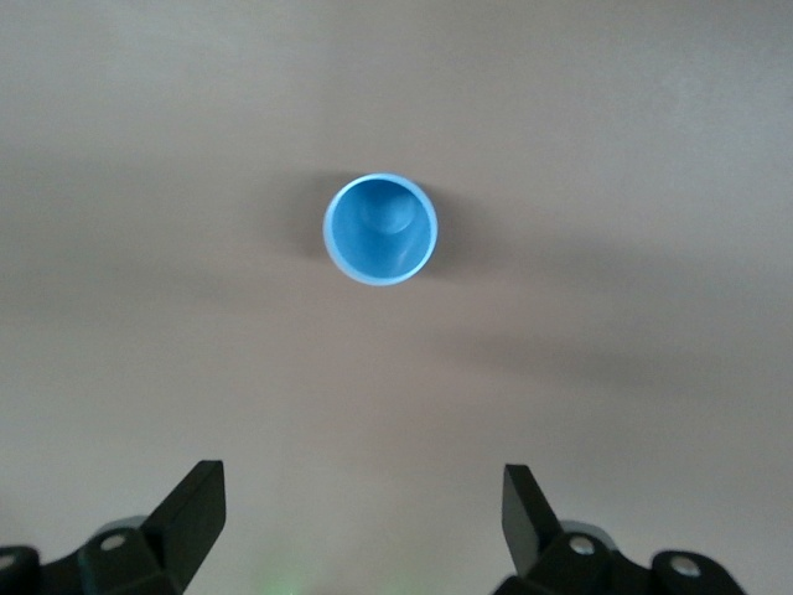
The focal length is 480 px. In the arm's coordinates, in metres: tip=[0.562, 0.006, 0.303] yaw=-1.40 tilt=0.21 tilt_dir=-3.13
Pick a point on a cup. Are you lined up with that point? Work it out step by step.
Cup: pixel (381, 228)
Going straight down, the gripper lands at: (395, 260)
Offset right in the picture ≈ -0.012 m
Offset up in the picture ≈ 0.029 m
Picture right, in the arm's axes = (cos(yaw), sin(yaw)) = (cos(-1.40), sin(-1.40)) = (0.170, -0.985)
Picture up, in the arm's axes = (-sin(yaw), cos(yaw)) = (0.985, 0.170)
Move = offset right × picture right + offset up × picture up = -0.012 × (0.170, -0.985) + 0.029 × (0.985, 0.170) = (0.027, 0.017) m
New position = tip + move = (0.562, 0.006) + (0.027, 0.017) = (0.589, 0.023) m
Distance to move = √(0.027² + 0.017²) = 0.032 m
Lined up (within 0.02 m)? 0.032 ≥ 0.02, so no
